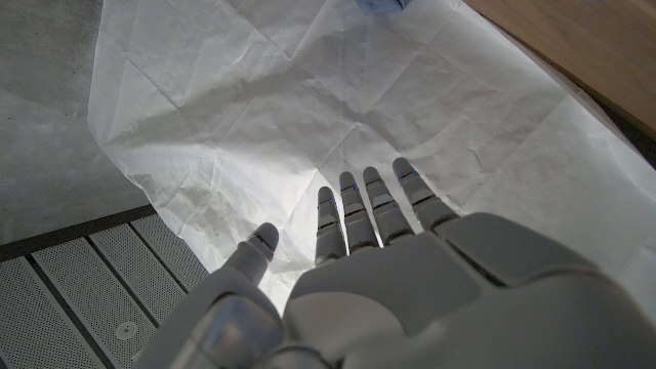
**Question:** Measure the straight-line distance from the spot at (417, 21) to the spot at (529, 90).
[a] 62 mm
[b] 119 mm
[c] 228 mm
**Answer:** [c]

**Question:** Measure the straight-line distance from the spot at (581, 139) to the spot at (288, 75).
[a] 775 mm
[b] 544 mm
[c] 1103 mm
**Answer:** [b]

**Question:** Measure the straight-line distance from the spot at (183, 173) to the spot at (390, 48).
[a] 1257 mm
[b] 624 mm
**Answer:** [b]

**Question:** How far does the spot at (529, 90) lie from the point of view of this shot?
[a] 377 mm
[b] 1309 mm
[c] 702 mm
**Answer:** [a]

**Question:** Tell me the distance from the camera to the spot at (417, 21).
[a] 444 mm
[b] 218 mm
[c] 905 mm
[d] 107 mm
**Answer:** [a]

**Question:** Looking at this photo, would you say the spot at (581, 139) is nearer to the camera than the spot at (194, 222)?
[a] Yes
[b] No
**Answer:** [a]

